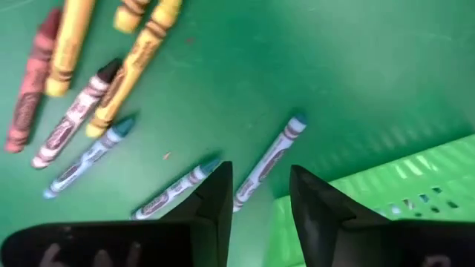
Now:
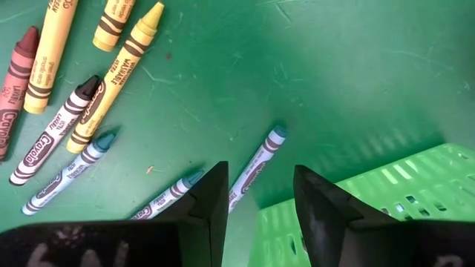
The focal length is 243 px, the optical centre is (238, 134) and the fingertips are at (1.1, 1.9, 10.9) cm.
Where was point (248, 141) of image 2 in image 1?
[267, 129]
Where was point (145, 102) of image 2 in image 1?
[165, 86]
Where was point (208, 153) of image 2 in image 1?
[226, 140]
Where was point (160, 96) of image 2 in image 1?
[180, 80]
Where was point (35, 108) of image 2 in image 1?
[57, 91]
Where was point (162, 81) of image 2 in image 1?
[183, 65]
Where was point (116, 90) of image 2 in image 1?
[137, 74]
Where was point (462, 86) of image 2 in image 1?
out of view
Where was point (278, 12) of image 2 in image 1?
out of view
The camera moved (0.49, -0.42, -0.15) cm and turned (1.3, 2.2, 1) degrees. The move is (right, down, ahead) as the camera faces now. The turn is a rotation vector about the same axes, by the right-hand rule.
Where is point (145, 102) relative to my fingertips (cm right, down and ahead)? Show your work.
Same point in image 1: (165, 86)
Lens distortion: small
Corrected for the turn = (165, 86) rotated by (-1.3, -2.2, -1) degrees = (154, 93)
Parallax in x = 154 - 145 = 9 px, too small to triangulate
Depth ≈ 12.0 cm
Right of the camera = (x - centre x) × depth / focal length = (145 - 238) × 12.0 / 243 = -4.6 cm
Down from the camera = (y - centre y) × depth / focal length = (102 - 134) × 12.0 / 243 = -1.6 cm
From the fingertips = (right, down, depth) - fingertips = (-4.6, -1.6, 12.0) - (1.1, 1.9, 10.9) = (-5.7, -3.5, 1.1) cm
If I closed now, would that point be between the fingertips? no
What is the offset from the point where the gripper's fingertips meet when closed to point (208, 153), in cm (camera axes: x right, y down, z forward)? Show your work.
Same point in image 1: (226, 140)
Lens distortion: small
Corrected for the turn = (226, 140) rotated by (-1.3, -2.2, -1) degrees = (217, 146)
Parallax in x = 217 - 208 = 9 px, too small to triangulate
Depth ≈ 13.6 cm
Right of the camera = (x - centre x) × depth / focal length = (208 - 238) × 13.6 / 243 = -1.7 cm
Down from the camera = (y - centre y) × depth / focal length = (153 - 134) × 13.6 / 243 = 1.1 cm
From the fingertips = (right, down, depth) - fingertips = (-1.7, 1.1, 13.6) - (1.1, 1.9, 10.9) = (-2.8, -0.8, 2.7) cm
If I closed now, would that point be between the fingertips? no
